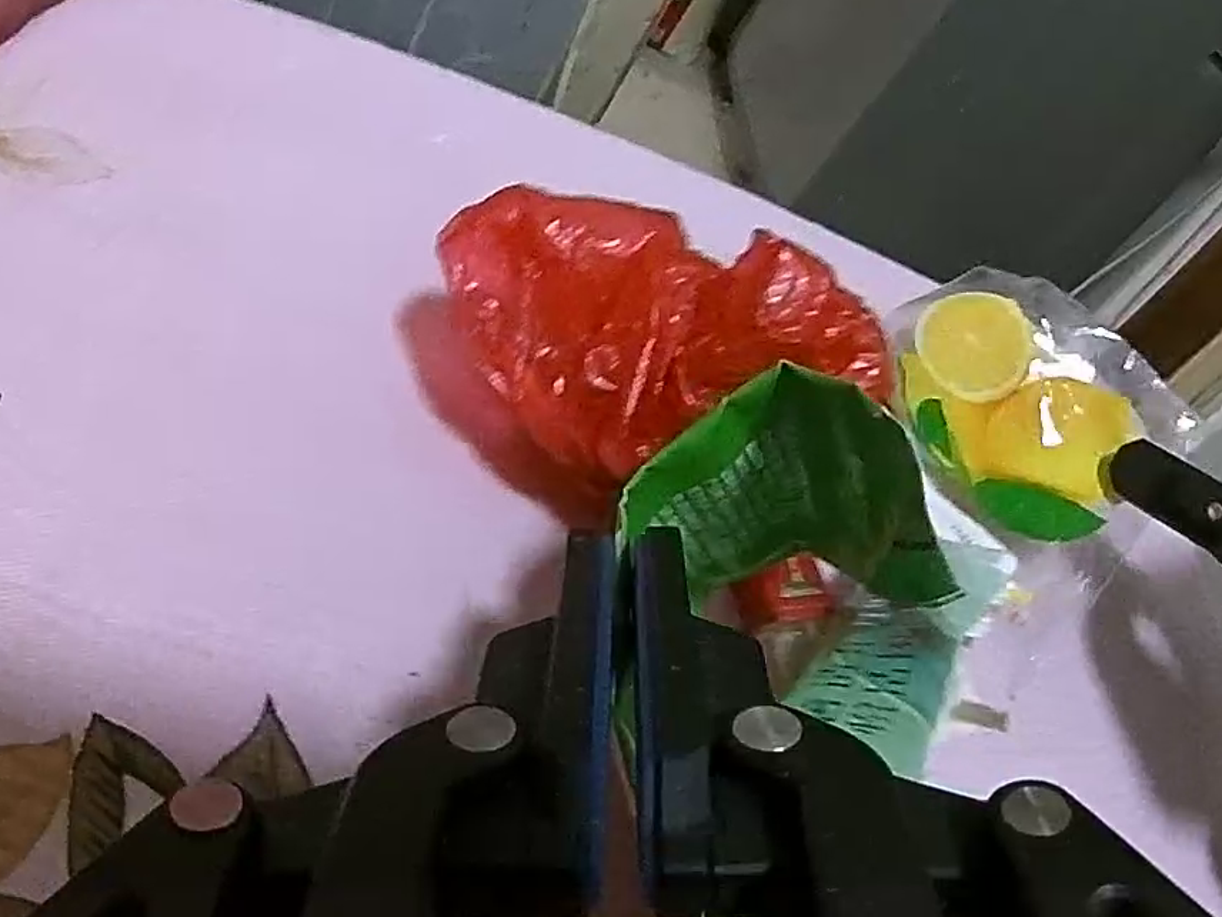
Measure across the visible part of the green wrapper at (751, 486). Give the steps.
Real size ≈ 4.9 cm
Edge pixels: (624, 488), (923, 484)
Size in pixels = sqrt((923 - 624)^2 + (488 - 484)^2) = 299 px
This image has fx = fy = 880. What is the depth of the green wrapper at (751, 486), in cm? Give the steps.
Depth = focal length * real size / size in pixels = 880 * 4.9 / 299 = 14.4 cm
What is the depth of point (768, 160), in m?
1.182
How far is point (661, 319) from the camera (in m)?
0.171
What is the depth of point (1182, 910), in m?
0.048
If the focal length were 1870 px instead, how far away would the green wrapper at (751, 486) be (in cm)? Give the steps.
Depth = focal length * real size / size in pixels = 1870 * 4.9 / 299 = 30.6 cm
